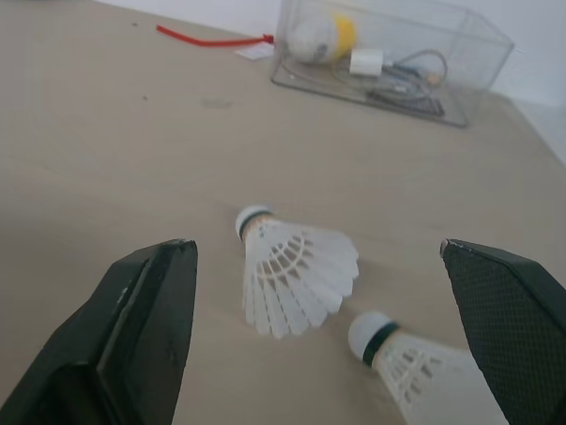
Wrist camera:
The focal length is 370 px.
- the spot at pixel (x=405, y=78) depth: 0.51m
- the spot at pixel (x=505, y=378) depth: 0.07m
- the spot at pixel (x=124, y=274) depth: 0.07m
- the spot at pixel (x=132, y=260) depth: 0.07m
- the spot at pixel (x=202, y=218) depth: 0.25m
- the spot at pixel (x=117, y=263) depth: 0.07m
